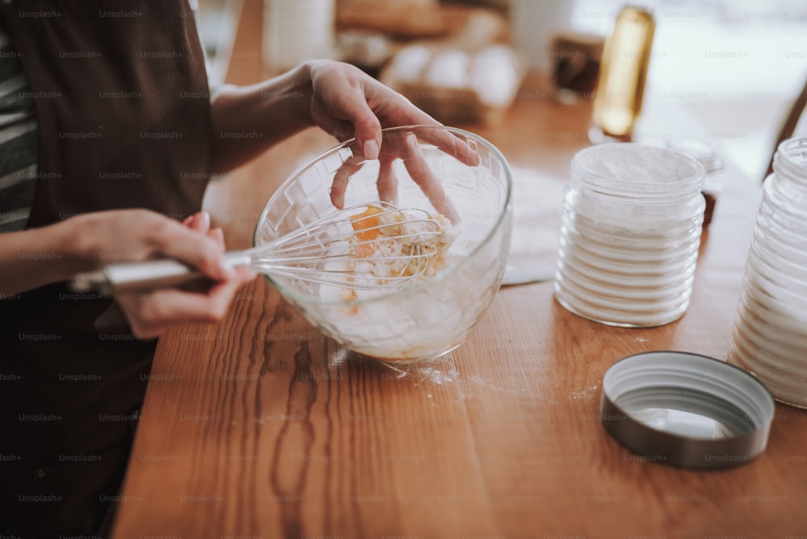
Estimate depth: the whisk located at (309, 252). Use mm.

729 millimetres

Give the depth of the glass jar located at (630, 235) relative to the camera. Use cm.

72.4 centimetres

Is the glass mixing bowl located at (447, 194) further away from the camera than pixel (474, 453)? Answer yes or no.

yes

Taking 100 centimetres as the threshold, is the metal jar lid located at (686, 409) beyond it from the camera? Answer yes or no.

no

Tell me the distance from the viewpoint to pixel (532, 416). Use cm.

67.3 centimetres

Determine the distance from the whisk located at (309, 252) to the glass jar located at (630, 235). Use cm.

21.7 centimetres

